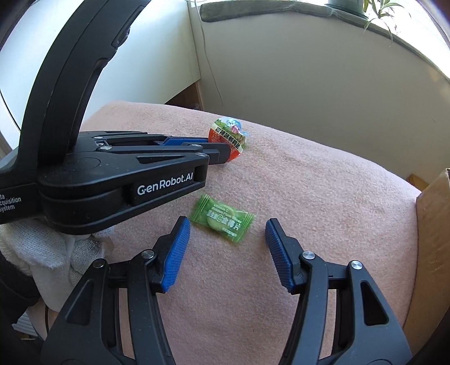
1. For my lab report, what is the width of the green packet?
21 millimetres
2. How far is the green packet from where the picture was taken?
131 millimetres
